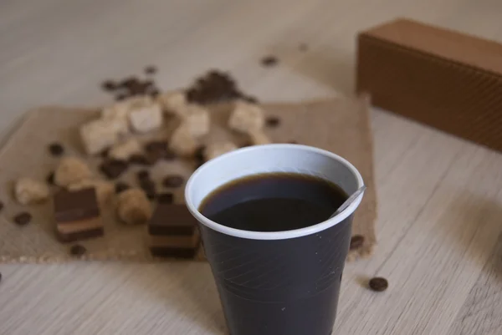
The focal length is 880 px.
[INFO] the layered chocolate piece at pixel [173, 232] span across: 0.022 meters
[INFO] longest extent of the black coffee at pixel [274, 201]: 0.056 meters
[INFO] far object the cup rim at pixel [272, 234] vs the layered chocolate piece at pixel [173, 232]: the layered chocolate piece
